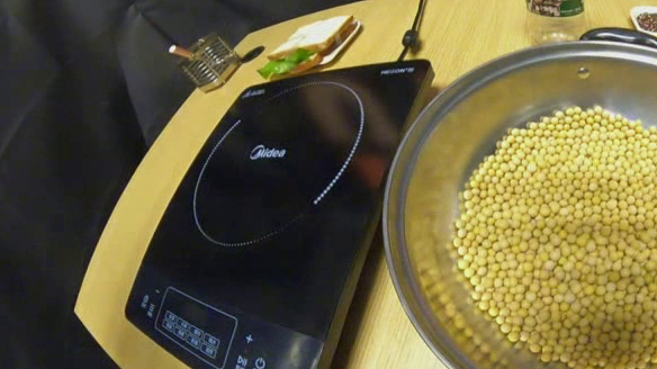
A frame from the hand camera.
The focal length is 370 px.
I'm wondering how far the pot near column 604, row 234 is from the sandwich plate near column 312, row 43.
0.435 meters.
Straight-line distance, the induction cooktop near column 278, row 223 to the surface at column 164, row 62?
0.926 meters.
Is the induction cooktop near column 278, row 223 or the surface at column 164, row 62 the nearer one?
The induction cooktop near column 278, row 223.
